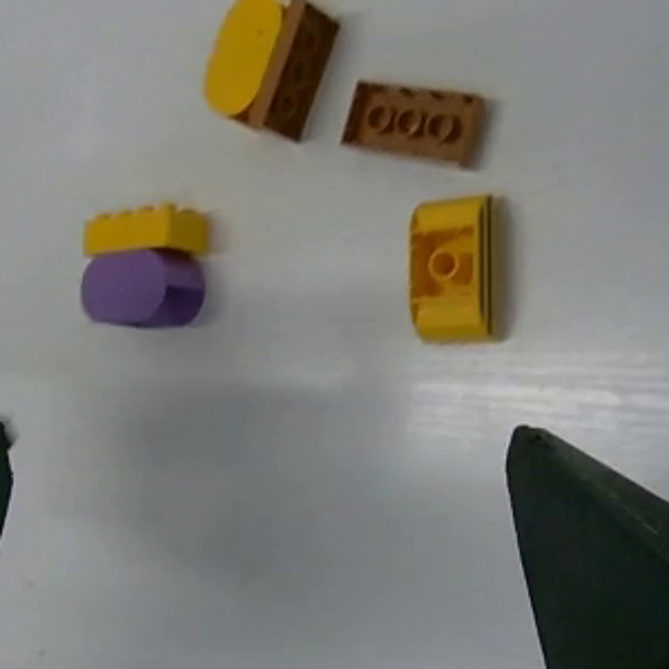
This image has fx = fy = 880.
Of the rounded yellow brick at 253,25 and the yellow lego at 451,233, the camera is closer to the yellow lego.
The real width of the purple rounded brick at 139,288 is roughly 3.9 centimeters.
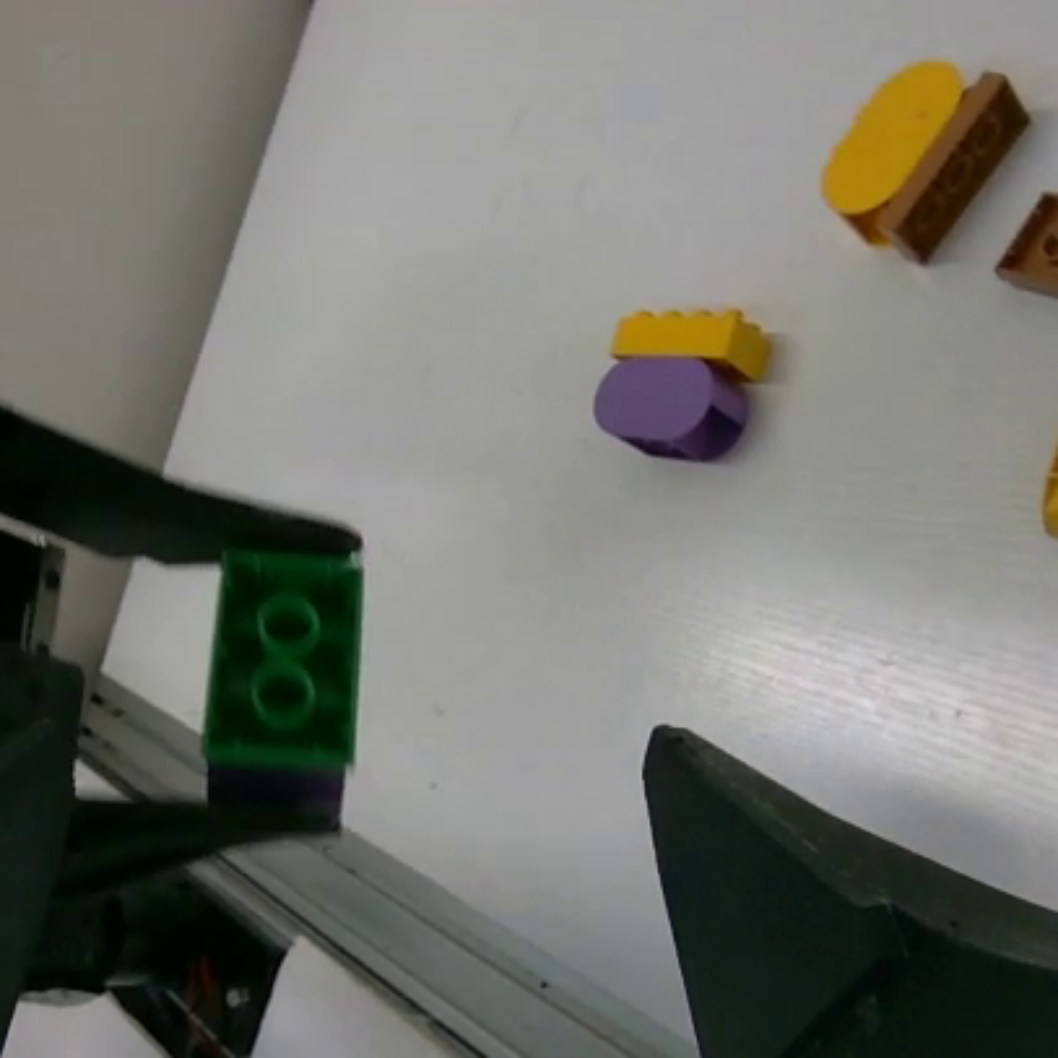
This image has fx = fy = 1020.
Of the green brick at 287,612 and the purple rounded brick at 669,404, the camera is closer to the green brick.
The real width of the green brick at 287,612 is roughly 3.1 centimeters.
